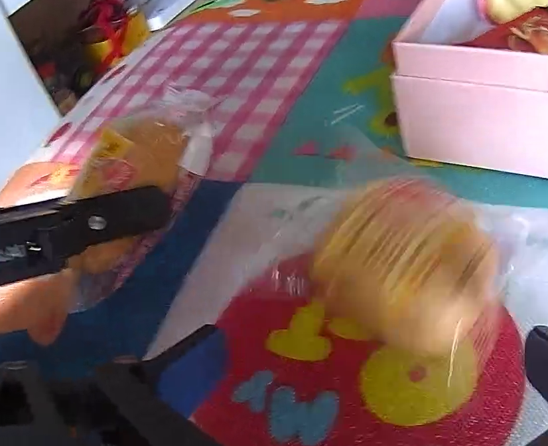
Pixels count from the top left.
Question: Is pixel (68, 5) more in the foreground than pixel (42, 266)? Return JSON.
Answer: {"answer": false}

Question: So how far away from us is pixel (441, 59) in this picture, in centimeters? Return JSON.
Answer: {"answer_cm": 20}

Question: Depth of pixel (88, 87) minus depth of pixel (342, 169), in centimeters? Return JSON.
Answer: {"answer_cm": 87}

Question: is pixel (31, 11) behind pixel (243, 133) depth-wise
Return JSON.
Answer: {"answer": true}

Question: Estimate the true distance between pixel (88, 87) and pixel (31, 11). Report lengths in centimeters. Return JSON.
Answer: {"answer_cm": 27}

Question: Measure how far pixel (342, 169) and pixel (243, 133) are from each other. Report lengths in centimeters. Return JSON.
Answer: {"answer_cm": 8}

